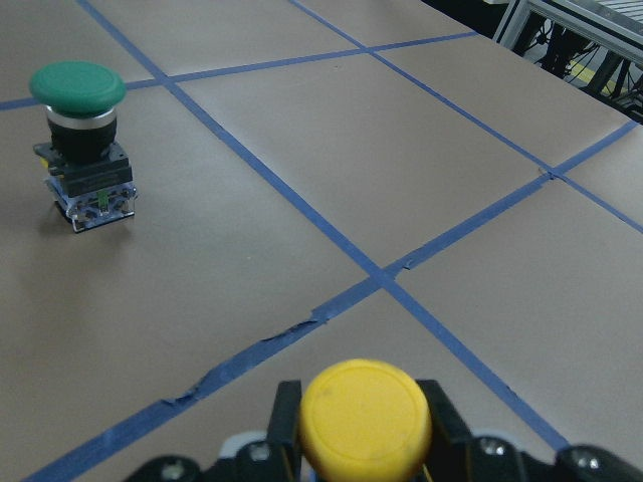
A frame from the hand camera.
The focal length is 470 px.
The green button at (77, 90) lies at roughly 19.9 cm from the camera.
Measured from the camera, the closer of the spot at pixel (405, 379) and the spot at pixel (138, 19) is the spot at pixel (405, 379).
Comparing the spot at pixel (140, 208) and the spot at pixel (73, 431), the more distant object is the spot at pixel (140, 208).
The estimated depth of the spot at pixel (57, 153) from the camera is 21.9 cm.
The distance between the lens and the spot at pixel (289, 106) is 38.6 cm.
